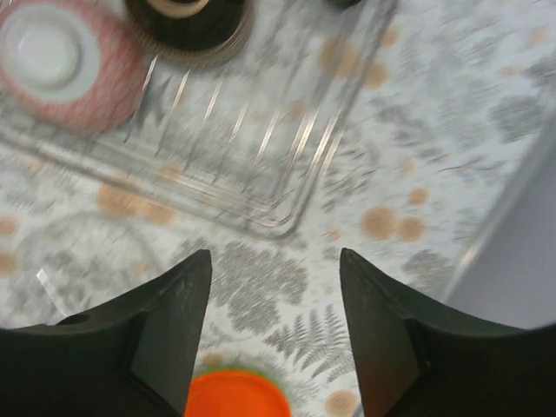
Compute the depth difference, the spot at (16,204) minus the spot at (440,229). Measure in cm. -5.7
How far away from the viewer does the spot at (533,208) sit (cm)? 40.3
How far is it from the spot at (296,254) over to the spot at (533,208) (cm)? 29.0
